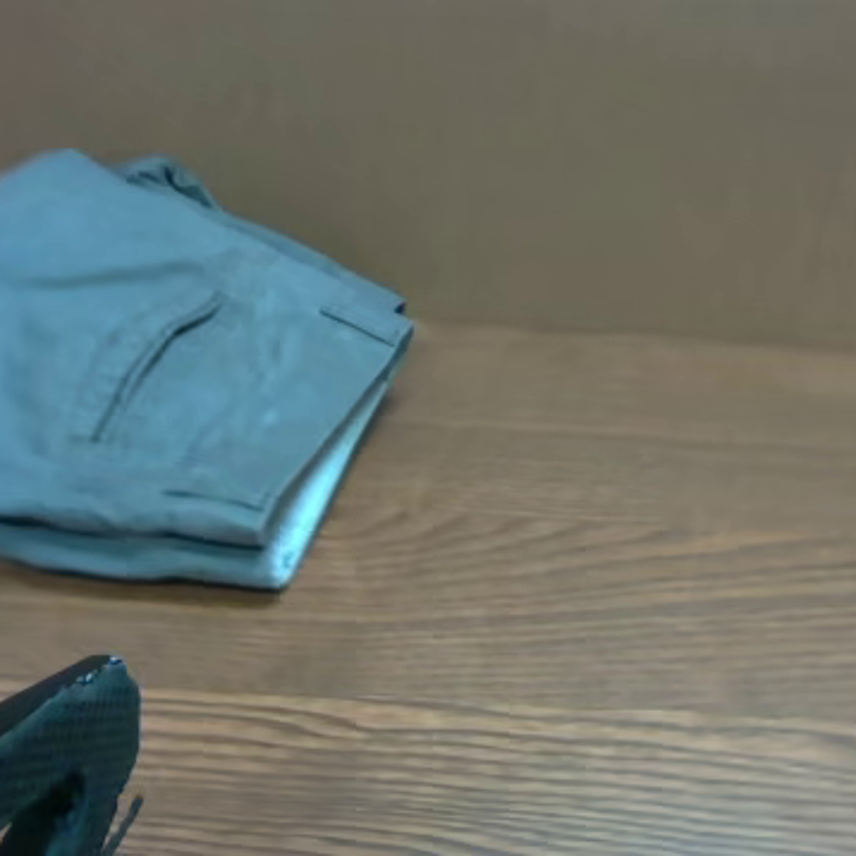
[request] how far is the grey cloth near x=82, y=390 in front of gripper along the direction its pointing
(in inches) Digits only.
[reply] 10.3
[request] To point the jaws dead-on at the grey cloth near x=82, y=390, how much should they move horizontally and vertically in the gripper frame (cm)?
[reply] 20.2 to the left, then 7.2 down
